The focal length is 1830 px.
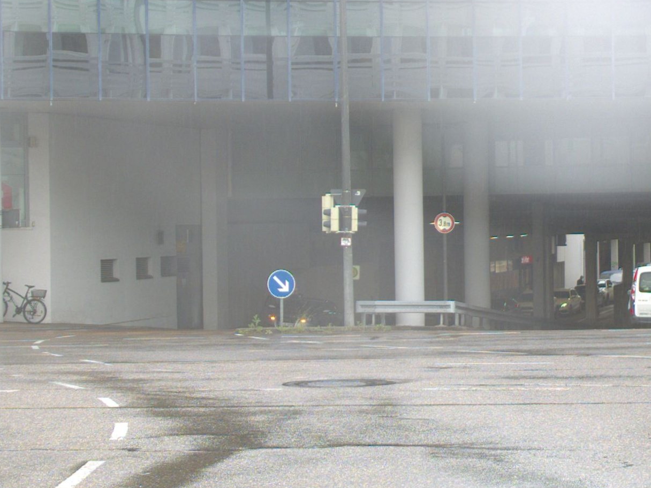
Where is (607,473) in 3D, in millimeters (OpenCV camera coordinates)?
(1773, 1431, 11501)

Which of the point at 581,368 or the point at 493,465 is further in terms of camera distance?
the point at 581,368

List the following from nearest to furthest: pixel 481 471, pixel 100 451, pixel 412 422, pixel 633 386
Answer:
pixel 481 471
pixel 100 451
pixel 412 422
pixel 633 386

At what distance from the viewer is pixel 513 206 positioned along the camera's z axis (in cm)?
6869

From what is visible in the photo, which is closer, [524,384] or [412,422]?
[412,422]

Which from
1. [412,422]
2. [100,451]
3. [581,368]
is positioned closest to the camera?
[100,451]

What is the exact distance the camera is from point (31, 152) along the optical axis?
49.7 metres

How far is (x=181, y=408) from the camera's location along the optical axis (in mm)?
16977

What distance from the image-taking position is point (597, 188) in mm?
57066

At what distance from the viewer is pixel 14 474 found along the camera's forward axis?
12.0 m

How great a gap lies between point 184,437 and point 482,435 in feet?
7.55

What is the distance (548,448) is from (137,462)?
9.37 ft

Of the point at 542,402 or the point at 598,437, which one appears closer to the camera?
the point at 598,437

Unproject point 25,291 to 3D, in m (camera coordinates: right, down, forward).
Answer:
(-7.93, 1.26, 48.72)

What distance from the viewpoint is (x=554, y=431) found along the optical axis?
14.1 metres

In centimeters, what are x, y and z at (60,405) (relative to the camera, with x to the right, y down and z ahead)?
(-254, 154, 1765)

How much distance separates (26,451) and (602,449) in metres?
4.17

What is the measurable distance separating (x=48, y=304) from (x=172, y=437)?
119ft

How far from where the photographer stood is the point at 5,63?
44.3 meters

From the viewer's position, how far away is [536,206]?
68.4 metres

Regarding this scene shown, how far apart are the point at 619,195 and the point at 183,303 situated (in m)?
18.1

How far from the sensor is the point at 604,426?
46.9 feet

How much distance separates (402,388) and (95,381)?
4.00m
